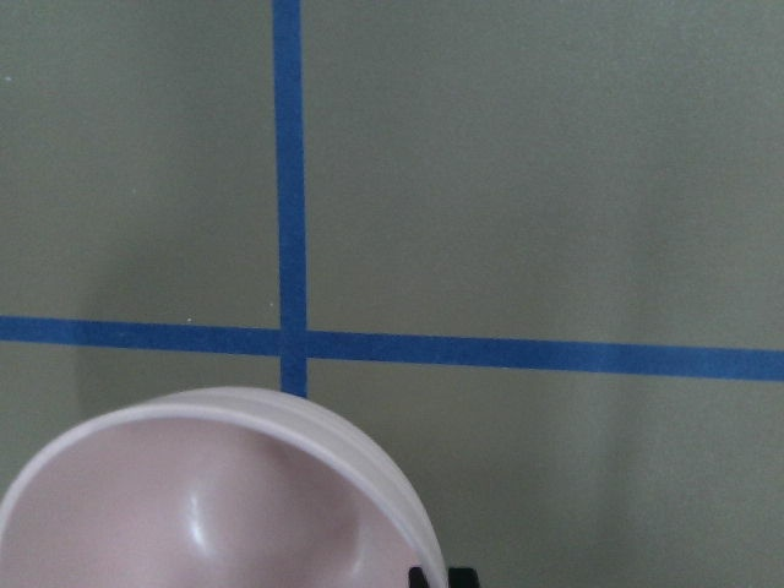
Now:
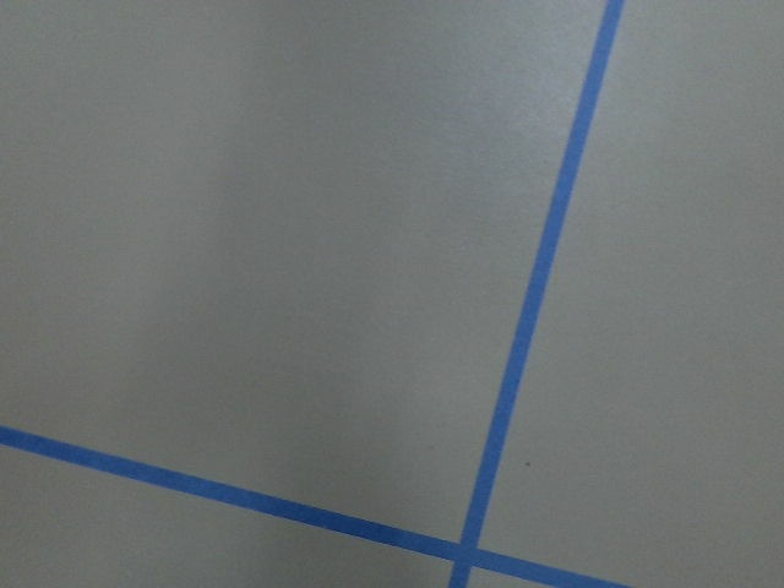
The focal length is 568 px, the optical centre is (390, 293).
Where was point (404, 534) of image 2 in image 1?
out of view
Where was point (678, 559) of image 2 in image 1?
out of view
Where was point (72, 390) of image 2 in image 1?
[756, 258]
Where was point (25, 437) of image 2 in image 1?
[685, 357]
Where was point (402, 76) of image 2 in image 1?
out of view
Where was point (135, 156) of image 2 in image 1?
out of view
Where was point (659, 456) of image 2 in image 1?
out of view
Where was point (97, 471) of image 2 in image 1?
out of view
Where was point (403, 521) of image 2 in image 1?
out of view
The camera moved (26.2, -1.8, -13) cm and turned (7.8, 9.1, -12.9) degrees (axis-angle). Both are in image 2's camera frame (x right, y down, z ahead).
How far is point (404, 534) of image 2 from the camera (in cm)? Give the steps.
Match in image 1: out of view, so can't triangulate
Estimated depth ≈ 31.7 cm
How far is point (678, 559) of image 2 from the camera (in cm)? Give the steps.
Match in image 1: out of view, so can't triangulate
Estimated depth ≈ 31.8 cm
